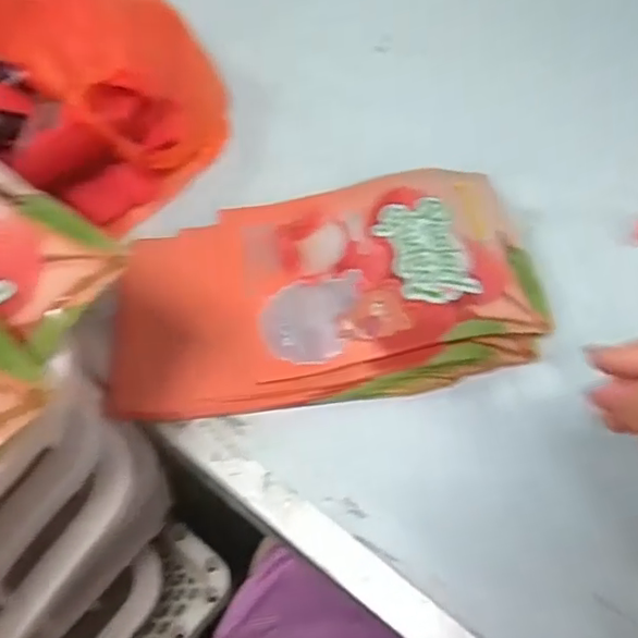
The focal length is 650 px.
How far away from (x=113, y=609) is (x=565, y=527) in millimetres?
369

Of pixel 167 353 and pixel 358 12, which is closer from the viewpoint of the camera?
pixel 167 353

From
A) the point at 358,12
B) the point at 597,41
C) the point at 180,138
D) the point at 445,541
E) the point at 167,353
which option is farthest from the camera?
the point at 358,12

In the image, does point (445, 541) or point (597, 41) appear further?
point (597, 41)

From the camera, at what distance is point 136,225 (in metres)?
0.547

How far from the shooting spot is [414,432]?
435 mm

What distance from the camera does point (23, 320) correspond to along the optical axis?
0.297 metres

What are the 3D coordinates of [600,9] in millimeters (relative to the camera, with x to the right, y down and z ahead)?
(316, -348, 726)

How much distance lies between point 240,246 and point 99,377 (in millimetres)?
140

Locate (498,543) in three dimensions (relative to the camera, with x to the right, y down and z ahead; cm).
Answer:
(10.9, 13.7, 39.3)

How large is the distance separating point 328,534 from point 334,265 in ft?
0.637

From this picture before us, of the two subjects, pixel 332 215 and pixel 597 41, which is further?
pixel 597 41

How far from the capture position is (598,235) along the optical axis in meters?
0.513

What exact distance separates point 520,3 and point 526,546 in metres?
0.627

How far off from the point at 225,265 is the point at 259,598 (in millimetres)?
281

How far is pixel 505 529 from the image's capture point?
0.395 metres

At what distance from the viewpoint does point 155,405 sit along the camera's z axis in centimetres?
42.8

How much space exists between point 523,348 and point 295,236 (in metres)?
0.188

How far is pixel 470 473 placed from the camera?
41.2 cm

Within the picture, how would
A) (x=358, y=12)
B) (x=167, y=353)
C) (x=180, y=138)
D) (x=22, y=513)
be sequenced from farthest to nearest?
(x=358, y=12), (x=180, y=138), (x=167, y=353), (x=22, y=513)

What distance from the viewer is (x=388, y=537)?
0.399 m

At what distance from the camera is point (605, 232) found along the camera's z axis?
51.2cm

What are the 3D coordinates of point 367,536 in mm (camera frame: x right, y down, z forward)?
(30, 134, 399)
